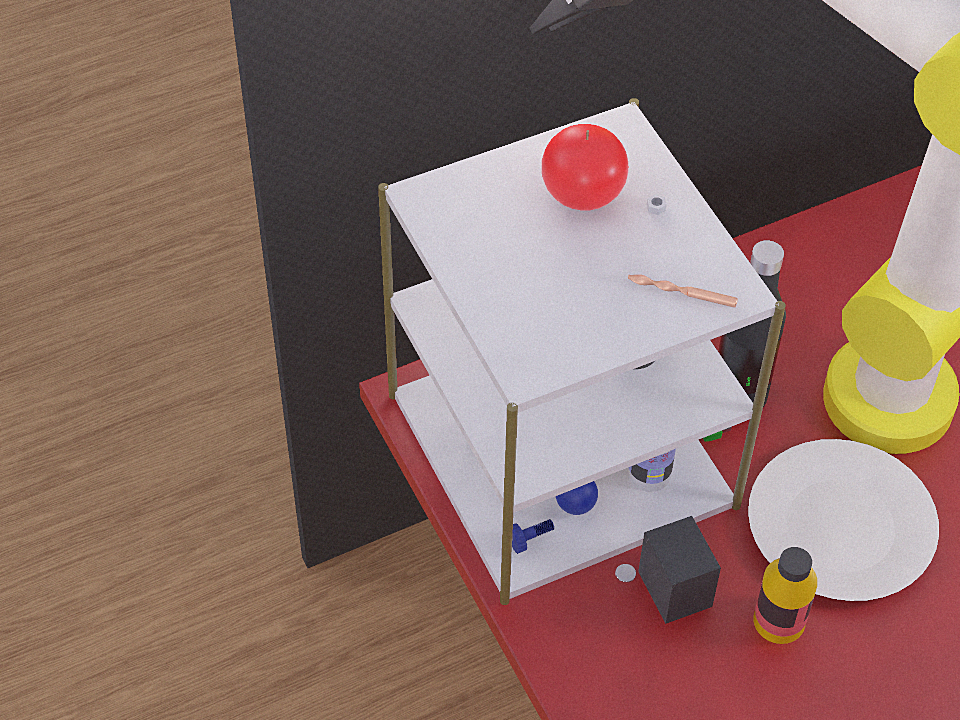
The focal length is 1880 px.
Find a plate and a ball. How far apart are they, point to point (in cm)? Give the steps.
Plate: at (846, 517), depth ≈ 189.4 cm
Ball: at (579, 499), depth ≈ 185.2 cm
Difference across the image ≈ 27.2 cm
Depth difference = 189.4 - 185.2 = 4.2 cm
Distance = √(difference across the image² + depth difference²) = √(27.2² + 4.2²) = 27.5 cm
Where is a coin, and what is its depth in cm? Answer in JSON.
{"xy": [625, 573], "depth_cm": 185.5}
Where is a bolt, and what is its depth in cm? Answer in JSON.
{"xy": [528, 534], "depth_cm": 184.7}
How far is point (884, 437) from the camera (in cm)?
192.1
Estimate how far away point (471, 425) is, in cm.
175.5
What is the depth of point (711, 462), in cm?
192.3
